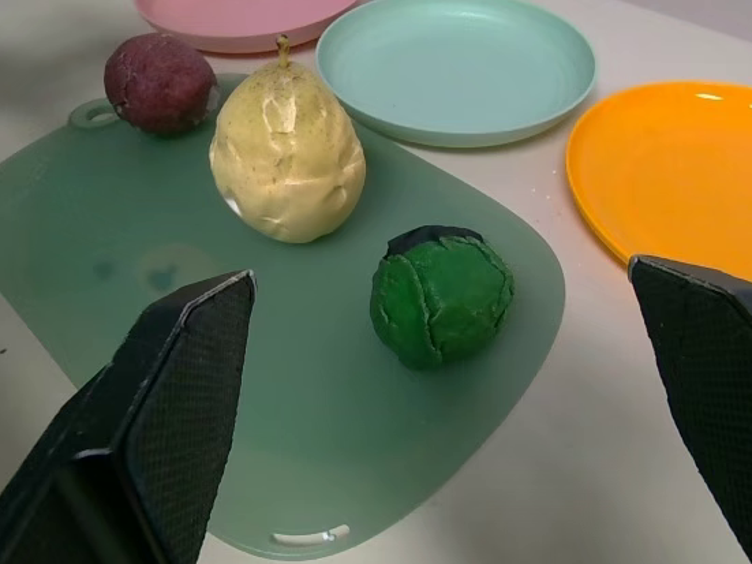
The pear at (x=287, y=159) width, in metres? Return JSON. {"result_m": 0.067}
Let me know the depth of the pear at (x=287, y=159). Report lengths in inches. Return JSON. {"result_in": 9.0}
